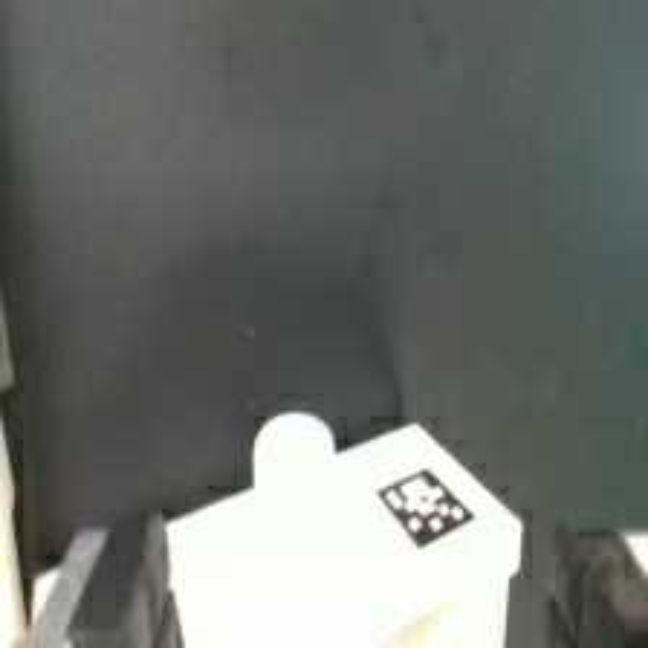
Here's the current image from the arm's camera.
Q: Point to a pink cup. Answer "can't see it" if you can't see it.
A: can't see it
